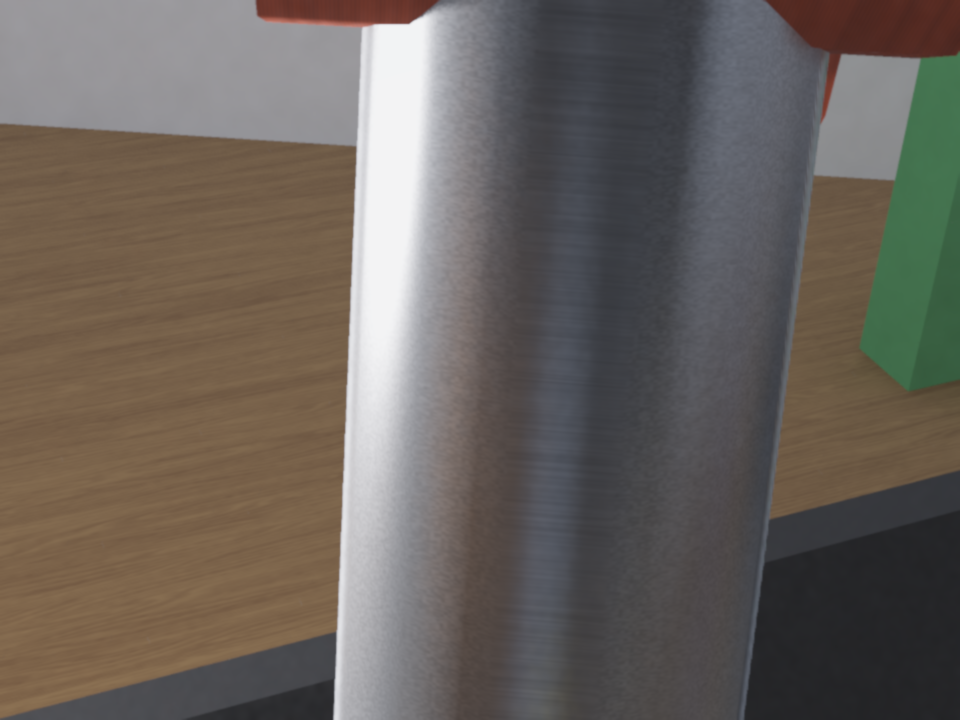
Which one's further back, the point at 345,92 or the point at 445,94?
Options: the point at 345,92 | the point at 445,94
the point at 345,92
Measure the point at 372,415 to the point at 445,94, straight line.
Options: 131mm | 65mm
65mm
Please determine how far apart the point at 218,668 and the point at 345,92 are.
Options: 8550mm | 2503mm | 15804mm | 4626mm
2503mm
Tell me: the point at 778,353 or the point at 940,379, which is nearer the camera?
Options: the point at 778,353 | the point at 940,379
the point at 778,353
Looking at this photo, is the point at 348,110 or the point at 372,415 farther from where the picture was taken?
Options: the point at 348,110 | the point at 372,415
the point at 348,110
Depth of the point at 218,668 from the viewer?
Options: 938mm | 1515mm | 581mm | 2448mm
581mm
